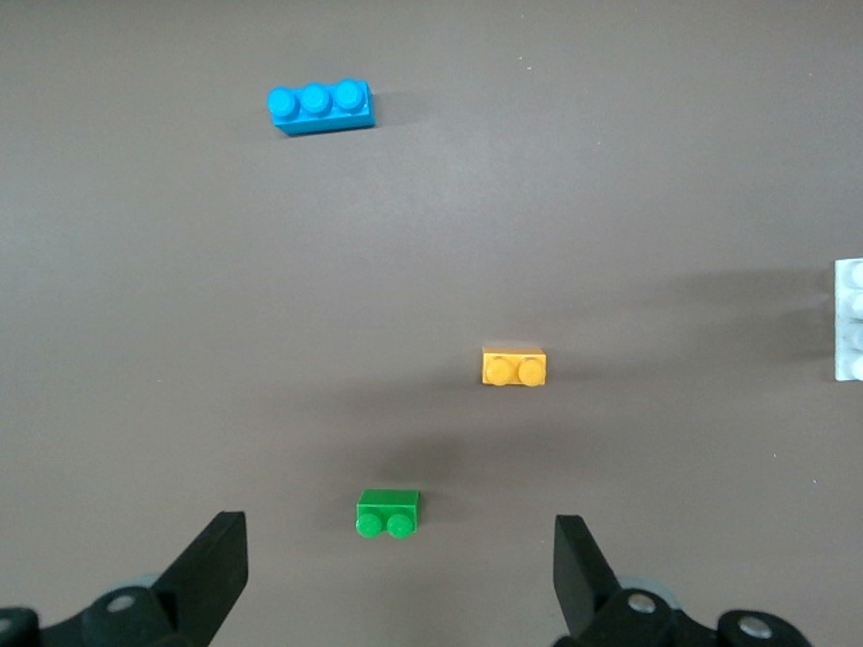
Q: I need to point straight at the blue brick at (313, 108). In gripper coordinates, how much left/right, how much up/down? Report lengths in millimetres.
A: Aligning the claw with the blue brick at (313, 108) in the gripper's frame takes 103 millimetres to the left and 238 millimetres up.
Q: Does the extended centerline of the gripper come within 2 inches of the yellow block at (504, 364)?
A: No
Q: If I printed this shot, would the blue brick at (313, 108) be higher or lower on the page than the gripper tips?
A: In the shot, the blue brick at (313, 108) appears higher than the gripper tips.
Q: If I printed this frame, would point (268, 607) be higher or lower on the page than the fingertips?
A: In the frame, point (268, 607) appears lower than the fingertips.
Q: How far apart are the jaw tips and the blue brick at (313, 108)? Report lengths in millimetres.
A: The blue brick at (313, 108) is 426 millimetres away.
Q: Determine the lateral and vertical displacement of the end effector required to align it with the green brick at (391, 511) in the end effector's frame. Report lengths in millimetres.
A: Move 36 millimetres to the left and 161 millimetres down.
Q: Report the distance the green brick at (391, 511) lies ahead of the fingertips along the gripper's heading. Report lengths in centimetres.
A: Around 36.7 centimetres forward.
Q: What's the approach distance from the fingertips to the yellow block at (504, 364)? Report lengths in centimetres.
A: 34.9 centimetres from the fingertips.
